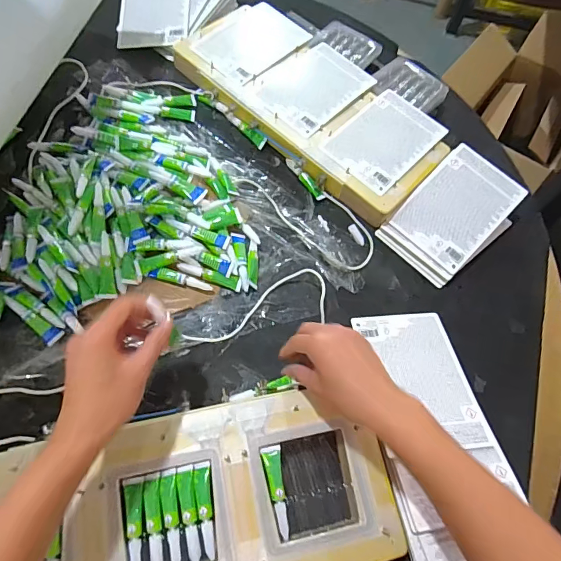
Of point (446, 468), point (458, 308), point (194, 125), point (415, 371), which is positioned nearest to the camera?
point (446, 468)

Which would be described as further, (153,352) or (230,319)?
(230,319)

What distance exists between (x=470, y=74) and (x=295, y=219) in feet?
3.14

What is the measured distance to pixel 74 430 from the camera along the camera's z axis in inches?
12.06

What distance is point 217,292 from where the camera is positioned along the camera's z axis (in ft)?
1.68

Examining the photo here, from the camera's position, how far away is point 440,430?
1.142ft

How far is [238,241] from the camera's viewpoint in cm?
53.6

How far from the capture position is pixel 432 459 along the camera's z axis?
32.3cm

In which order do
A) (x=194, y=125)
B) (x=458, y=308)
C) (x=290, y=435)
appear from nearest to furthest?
1. (x=290, y=435)
2. (x=458, y=308)
3. (x=194, y=125)

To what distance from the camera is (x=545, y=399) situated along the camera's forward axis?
19.77 inches

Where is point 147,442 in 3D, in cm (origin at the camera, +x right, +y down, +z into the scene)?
(-13.1, 15.9, 40.6)

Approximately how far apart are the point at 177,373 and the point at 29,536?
8.32 inches

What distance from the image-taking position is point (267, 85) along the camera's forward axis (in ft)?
2.03

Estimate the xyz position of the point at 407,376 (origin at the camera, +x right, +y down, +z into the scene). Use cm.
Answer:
(14.5, 10.8, 46.9)

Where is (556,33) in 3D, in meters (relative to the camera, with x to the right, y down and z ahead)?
(0.845, -0.756, 1.264)

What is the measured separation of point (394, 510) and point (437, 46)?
6.858 ft

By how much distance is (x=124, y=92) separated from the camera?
618 millimetres

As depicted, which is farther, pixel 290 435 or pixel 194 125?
pixel 194 125

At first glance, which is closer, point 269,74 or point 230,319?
point 230,319

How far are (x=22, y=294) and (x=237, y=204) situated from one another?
0.928ft

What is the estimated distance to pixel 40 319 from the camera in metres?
0.48

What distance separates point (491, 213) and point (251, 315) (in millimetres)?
353

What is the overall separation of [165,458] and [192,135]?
44.2 centimetres
